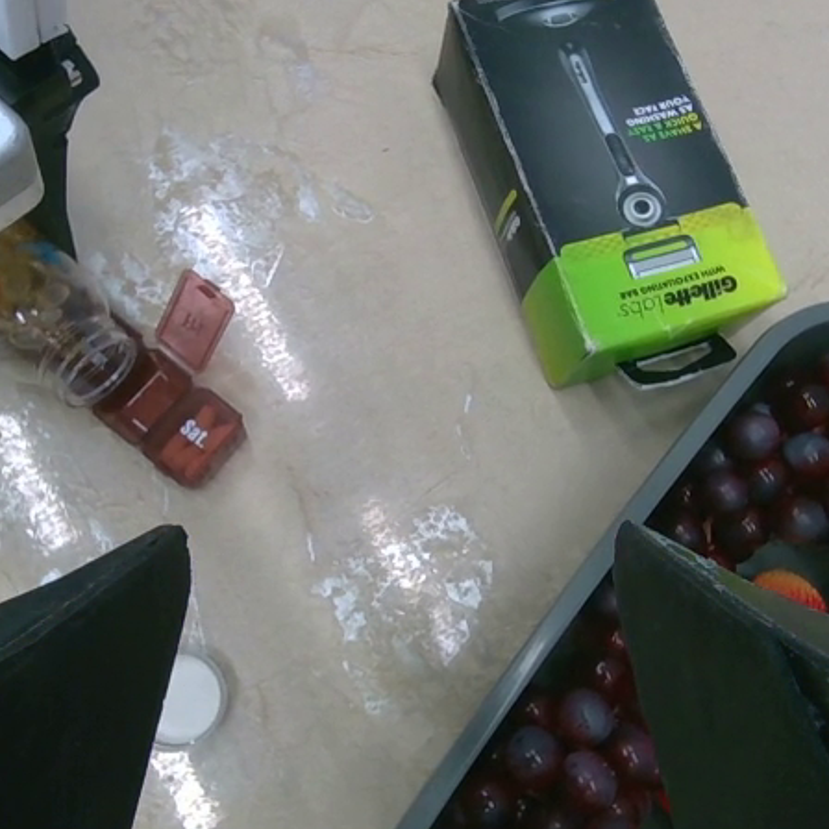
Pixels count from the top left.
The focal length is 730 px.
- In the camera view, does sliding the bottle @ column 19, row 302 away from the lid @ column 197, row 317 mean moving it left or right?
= left
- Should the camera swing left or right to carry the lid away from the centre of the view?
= right
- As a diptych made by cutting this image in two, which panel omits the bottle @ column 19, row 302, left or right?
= right
